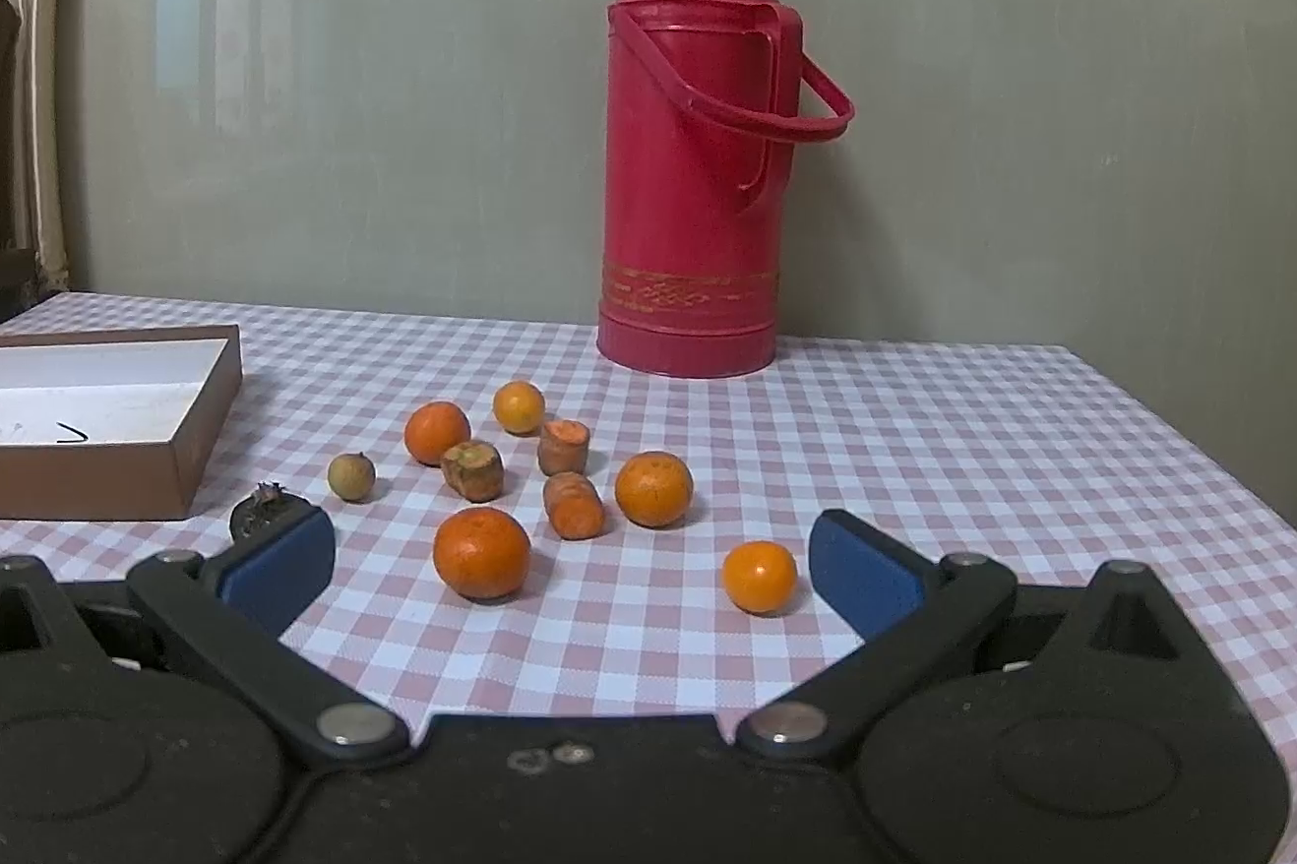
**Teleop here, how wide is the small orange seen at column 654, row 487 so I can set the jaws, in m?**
0.039 meters

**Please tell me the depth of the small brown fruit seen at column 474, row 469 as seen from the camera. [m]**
0.383 meters

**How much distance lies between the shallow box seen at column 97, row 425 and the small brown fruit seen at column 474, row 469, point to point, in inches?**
11.4 inches

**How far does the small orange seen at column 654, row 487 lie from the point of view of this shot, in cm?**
35.7 centimeters

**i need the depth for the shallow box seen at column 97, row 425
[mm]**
439 millimeters

